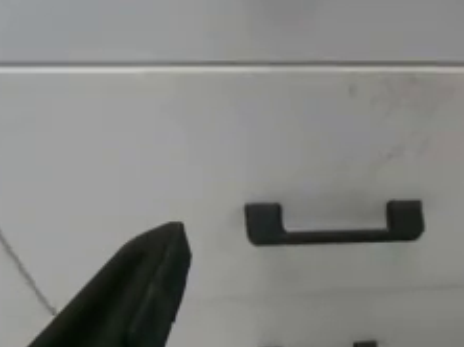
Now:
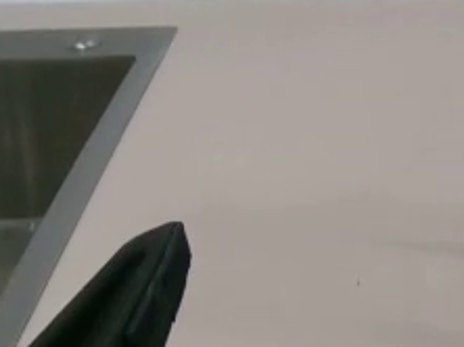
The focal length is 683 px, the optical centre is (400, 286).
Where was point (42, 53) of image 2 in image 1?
out of view
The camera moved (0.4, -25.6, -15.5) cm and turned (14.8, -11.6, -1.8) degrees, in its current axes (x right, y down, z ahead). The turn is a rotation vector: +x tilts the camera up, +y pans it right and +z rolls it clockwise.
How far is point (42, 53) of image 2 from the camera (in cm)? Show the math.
In image 1: out of view, so can't triangulate
Depth ≈ 60.5 cm
